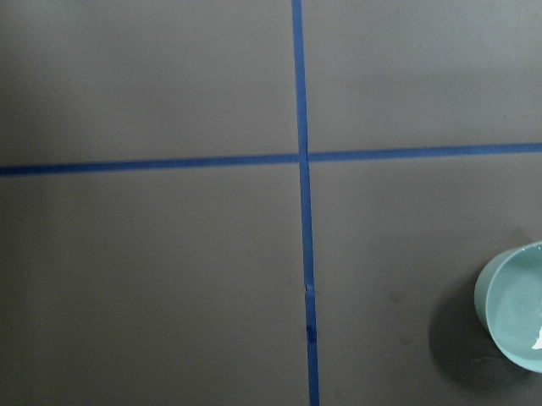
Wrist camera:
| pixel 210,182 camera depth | 396 millimeters |
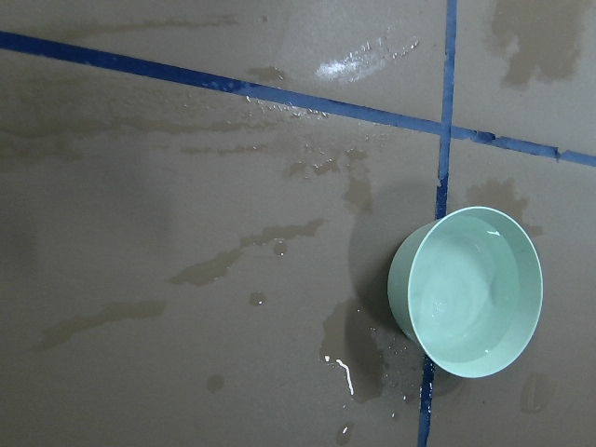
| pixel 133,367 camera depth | 265 millimeters |
